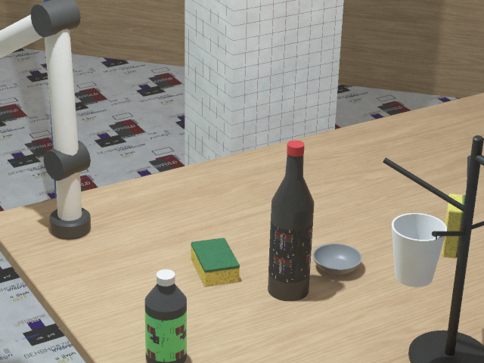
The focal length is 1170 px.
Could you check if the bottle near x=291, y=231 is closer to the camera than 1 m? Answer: no
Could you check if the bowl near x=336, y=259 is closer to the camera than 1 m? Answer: no
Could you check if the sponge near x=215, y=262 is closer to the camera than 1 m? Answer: no
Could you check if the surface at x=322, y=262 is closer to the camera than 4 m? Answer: yes
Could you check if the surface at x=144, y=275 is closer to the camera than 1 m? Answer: no
